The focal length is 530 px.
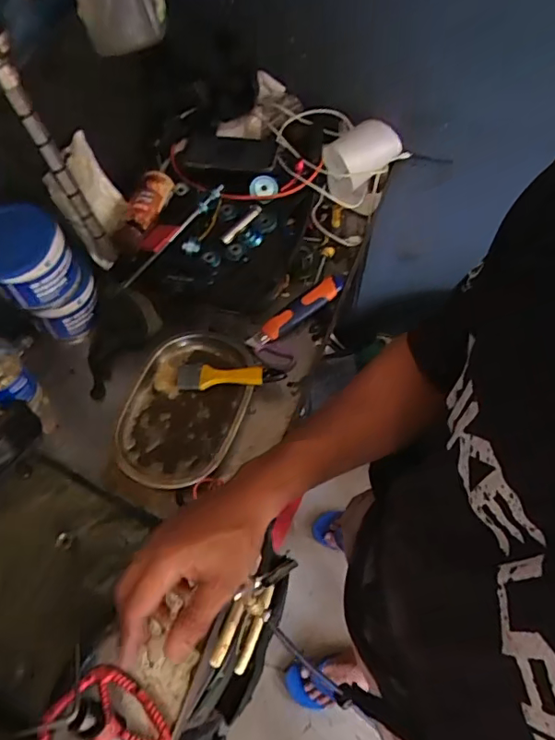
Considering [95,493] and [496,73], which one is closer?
[95,493]

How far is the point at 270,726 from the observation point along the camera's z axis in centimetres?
121.3

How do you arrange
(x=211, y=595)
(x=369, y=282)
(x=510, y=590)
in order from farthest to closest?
1. (x=369, y=282)
2. (x=211, y=595)
3. (x=510, y=590)

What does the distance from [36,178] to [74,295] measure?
148 mm

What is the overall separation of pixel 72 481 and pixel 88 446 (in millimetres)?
146

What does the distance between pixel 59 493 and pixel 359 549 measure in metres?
0.369

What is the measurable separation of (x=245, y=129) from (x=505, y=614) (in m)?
0.816

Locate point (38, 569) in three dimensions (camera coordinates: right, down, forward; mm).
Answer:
(-272, 227, 602)

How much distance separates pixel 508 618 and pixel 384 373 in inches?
9.56

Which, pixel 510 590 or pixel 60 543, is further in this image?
pixel 60 543

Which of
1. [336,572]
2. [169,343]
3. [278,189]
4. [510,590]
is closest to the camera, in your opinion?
[510,590]

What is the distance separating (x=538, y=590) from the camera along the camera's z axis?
0.253 metres

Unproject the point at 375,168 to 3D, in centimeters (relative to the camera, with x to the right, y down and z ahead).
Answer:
(16.2, -33.3, 87.6)

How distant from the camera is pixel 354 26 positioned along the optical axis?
0.878 metres

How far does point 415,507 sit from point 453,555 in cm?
8.6

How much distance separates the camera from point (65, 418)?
2.531 ft

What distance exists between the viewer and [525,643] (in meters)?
0.258

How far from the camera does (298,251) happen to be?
807mm

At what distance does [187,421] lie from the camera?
69.6 centimetres

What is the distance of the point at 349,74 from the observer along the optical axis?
97.5 cm

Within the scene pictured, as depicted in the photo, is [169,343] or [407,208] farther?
[407,208]

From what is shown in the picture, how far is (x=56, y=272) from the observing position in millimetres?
653

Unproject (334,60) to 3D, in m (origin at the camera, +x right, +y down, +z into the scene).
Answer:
(0.098, -0.536, 0.919)
